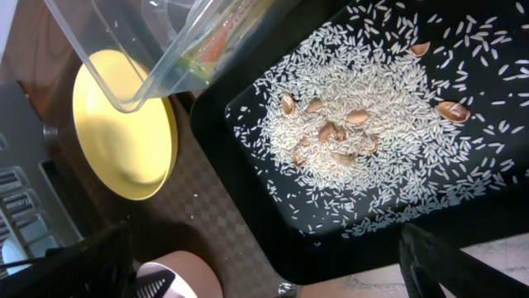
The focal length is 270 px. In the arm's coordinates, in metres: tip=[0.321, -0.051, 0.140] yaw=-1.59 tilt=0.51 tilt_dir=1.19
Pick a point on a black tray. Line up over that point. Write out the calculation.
Black tray: pixel (488, 218)
Where the gripper would land: (344, 150)
Offset right in the picture ≈ 0.097 m
Offset up in the picture ≈ -0.032 m
Picture right, in the arm's axes = (cos(yaw), sin(yaw)) = (cos(-1.59), sin(-1.59)) = (-0.019, -1.000)
Picture up, in the arm's axes = (-sin(yaw), cos(yaw)) = (1.000, -0.019)
Move = offset right · picture right + offset up · picture up = 0.097 · (-0.019, -1.000) + (-0.032) · (1.000, -0.019) = (-0.034, -0.096) m
Target = tip + move = (0.321, -0.051) + (-0.034, -0.096) = (0.287, -0.147) m
Distance to move = √((-0.034)² + (-0.096)²) = 0.102 m
Lined up to begin with (within 0.02 m)? 0.102 ≥ 0.02, so no
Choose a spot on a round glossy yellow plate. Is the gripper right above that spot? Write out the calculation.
Round glossy yellow plate: pixel (129, 141)
Where the gripper would land: (344, 150)
Offset right in the picture ≈ -0.276 m
Offset up in the picture ≈ -0.023 m (measured in the arm's xy plane; from this camera angle, the point appears above the landing spot)
Picture right, in the arm's axes = (cos(yaw), sin(yaw)) = (cos(-1.59), sin(-1.59)) = (-0.019, -1.000)
Picture up, in the arm's axes = (-sin(yaw), cos(yaw)) = (1.000, -0.019)
Move = offset right · picture right + offset up · picture up = -0.276 · (-0.019, -1.000) + (-0.023) · (1.000, -0.019) = (-0.018, 0.276) m
Target = tip + move = (0.321, -0.051) + (-0.018, 0.276) = (0.303, 0.225) m
Distance to move = √((-0.018)² + 0.276²) = 0.277 m
Lined up (within 0.02 m)? 0.277 ≥ 0.02, so no
